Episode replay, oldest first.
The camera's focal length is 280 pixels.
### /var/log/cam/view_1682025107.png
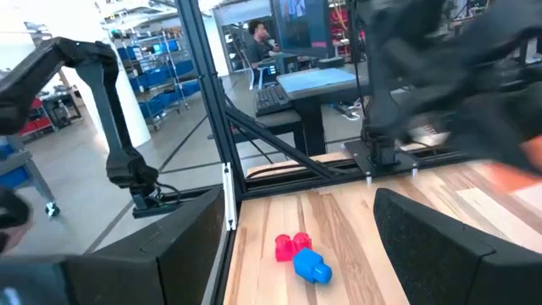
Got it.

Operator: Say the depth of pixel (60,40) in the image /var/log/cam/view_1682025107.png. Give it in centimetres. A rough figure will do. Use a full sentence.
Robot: From where the picture was taken, pixel (60,40) in the image /var/log/cam/view_1682025107.png is about 53 cm away.
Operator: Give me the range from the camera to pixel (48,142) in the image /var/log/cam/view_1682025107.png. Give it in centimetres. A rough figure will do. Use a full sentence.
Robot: The picture puts pixel (48,142) in the image /var/log/cam/view_1682025107.png at a depth of 526 cm.
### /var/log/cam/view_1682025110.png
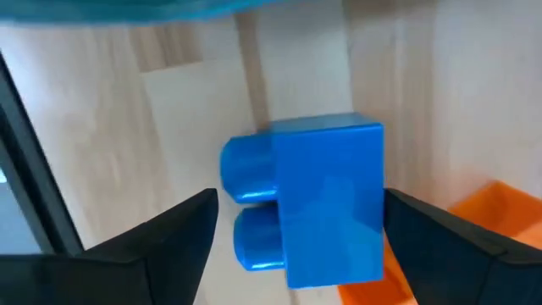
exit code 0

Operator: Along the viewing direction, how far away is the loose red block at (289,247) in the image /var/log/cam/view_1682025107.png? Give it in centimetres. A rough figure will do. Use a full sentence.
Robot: The depth of the loose red block at (289,247) in the image /var/log/cam/view_1682025107.png is 46 cm.
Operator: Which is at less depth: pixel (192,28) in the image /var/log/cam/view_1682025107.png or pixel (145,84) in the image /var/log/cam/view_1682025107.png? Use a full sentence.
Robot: Between pixel (192,28) in the image /var/log/cam/view_1682025107.png and pixel (145,84) in the image /var/log/cam/view_1682025107.png, the one more in the foreground is pixel (192,28) in the image /var/log/cam/view_1682025107.png.
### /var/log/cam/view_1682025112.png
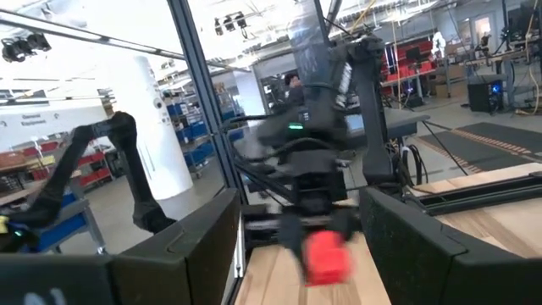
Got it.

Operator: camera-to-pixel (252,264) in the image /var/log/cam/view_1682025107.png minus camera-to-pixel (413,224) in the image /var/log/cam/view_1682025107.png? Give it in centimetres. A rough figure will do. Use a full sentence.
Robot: The extra depth of pixel (252,264) in the image /var/log/cam/view_1682025107.png over pixel (413,224) in the image /var/log/cam/view_1682025107.png is 40 cm.
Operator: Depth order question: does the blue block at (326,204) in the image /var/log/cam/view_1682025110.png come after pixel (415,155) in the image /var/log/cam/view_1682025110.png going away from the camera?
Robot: nope
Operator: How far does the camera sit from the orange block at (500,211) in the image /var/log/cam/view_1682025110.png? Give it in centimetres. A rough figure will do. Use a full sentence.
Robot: Along the camera's viewing axis, the orange block at (500,211) in the image /var/log/cam/view_1682025110.png is 11 cm out.
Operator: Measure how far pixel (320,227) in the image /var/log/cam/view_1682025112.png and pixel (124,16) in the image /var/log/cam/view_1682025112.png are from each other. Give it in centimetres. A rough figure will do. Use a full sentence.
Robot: A straight line from pixel (320,227) in the image /var/log/cam/view_1682025112.png to pixel (124,16) in the image /var/log/cam/view_1682025112.png would be 442 cm long.
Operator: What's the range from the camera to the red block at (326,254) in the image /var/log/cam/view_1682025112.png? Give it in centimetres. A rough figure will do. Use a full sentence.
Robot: The camera's distance to the red block at (326,254) in the image /var/log/cam/view_1682025112.png comes out to 29 cm.
